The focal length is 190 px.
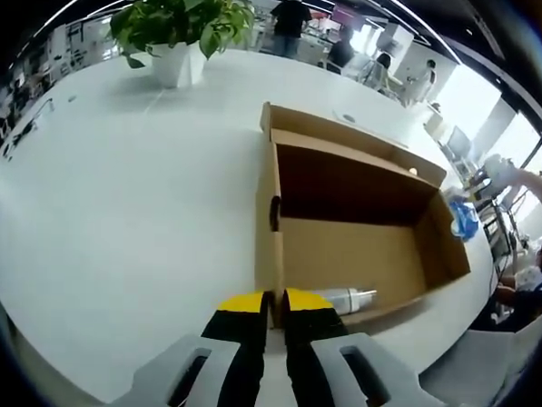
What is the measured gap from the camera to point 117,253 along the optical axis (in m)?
0.159

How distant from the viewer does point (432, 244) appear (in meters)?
0.230

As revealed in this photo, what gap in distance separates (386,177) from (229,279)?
21.5 cm

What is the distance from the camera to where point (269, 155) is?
0.168 metres

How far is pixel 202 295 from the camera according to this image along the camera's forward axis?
0.538ft

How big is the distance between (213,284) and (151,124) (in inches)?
11.95

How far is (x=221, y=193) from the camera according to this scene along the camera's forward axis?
0.773 feet

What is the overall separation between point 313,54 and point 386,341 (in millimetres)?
3172

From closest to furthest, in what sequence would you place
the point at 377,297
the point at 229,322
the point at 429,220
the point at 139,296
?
1. the point at 229,322
2. the point at 139,296
3. the point at 377,297
4. the point at 429,220

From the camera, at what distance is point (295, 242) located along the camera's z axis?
0.210 meters

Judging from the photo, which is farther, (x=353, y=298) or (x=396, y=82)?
(x=396, y=82)

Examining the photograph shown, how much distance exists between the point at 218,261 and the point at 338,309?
0.427 ft

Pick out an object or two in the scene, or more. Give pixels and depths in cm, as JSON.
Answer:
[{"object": "shoe box", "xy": [359, 225], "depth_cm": 25.0}, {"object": "bottle", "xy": [345, 300], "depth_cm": 16.1}]

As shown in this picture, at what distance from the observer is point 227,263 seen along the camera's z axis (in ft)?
0.622

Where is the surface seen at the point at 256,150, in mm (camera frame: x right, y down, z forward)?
(-23, -84, 295)

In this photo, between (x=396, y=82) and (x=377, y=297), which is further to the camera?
(x=396, y=82)

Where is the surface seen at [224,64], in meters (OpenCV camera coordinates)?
(-0.166, -0.487, 0.533)

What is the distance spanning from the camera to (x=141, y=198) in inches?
8.02
